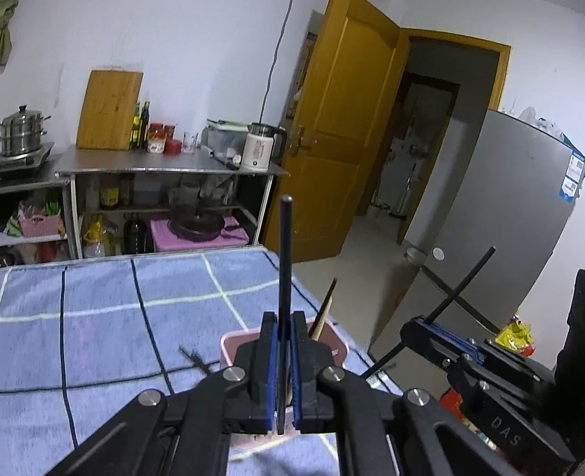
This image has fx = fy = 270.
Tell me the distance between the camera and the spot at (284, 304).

10.9 cm

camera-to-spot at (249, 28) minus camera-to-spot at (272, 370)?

122.1 cm

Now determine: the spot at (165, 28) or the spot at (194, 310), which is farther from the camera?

the spot at (165, 28)

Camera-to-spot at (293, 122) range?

145.0 cm

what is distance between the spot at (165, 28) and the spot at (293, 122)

94.1 cm

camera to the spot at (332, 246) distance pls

224.7 cm

